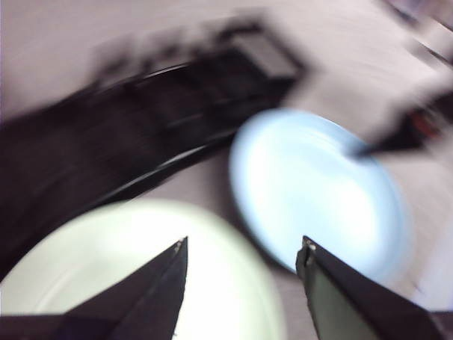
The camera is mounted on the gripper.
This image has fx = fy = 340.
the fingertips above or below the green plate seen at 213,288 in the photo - above
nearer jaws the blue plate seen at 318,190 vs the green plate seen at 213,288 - the green plate
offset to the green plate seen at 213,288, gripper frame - 27 mm left; 115 mm down; 122 mm forward
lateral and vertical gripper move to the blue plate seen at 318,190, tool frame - 85 mm right; 79 mm down
